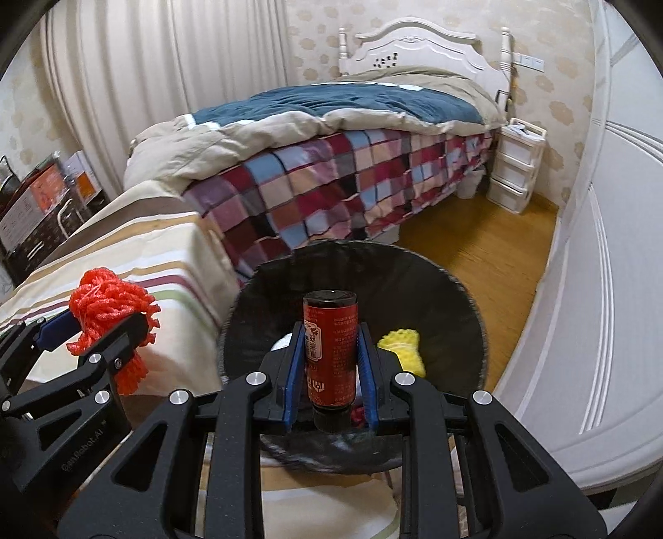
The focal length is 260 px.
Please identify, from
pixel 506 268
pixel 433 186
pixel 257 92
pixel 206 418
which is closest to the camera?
pixel 206 418

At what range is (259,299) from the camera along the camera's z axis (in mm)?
303

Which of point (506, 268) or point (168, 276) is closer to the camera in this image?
point (168, 276)

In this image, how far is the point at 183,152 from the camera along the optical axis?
14.68 inches

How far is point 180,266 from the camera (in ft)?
0.721

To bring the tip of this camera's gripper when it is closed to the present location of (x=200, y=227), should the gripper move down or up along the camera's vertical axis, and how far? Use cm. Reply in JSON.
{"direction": "up", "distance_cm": 8.8}

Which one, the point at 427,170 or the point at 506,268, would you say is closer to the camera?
the point at 427,170

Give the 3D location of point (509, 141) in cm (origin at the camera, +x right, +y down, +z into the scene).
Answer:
(105.0, -74.7, 110.7)

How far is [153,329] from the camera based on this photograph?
16.3 cm

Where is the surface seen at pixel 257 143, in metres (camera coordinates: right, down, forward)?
(-0.144, -0.240, 0.439)

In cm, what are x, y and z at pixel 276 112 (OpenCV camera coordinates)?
(-12.1, -33.8, 47.5)

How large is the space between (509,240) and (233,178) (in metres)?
1.353

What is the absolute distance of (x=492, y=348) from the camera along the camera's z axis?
2.461ft

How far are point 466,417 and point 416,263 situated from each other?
258mm

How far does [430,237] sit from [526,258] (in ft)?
1.818

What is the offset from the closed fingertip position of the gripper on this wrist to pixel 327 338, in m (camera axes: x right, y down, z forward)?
(-0.003, -0.008, -0.029)

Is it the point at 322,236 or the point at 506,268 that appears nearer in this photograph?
the point at 322,236

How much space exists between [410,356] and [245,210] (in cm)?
39.0

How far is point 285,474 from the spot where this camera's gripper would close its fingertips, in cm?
14.3

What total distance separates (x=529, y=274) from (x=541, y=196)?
2.847 ft

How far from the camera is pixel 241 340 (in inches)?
10.37

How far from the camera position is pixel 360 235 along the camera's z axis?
74.8cm

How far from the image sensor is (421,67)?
1.299 meters

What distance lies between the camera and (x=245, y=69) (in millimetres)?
1576

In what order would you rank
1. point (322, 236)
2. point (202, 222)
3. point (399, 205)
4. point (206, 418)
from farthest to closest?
1. point (399, 205)
2. point (322, 236)
3. point (202, 222)
4. point (206, 418)

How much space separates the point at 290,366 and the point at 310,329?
0.021 metres

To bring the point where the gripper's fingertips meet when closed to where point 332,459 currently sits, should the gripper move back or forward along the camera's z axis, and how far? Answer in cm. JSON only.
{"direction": "forward", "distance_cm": 2.9}
